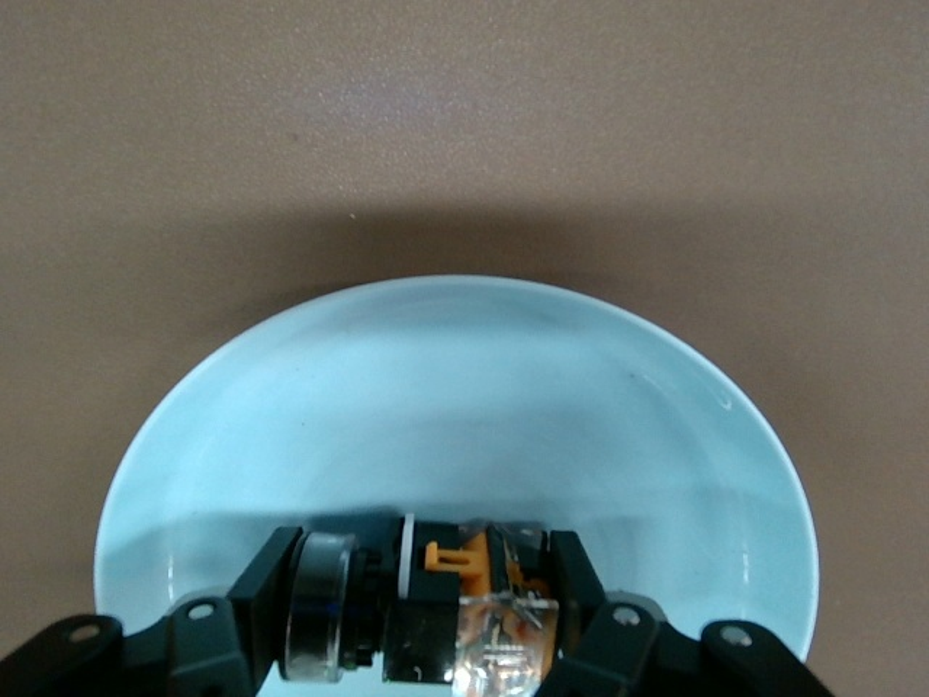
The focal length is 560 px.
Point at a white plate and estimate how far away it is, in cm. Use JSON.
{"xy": [443, 398], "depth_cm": 13.9}
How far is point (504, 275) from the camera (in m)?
0.136
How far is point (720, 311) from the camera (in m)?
0.138
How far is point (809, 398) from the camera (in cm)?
14.5
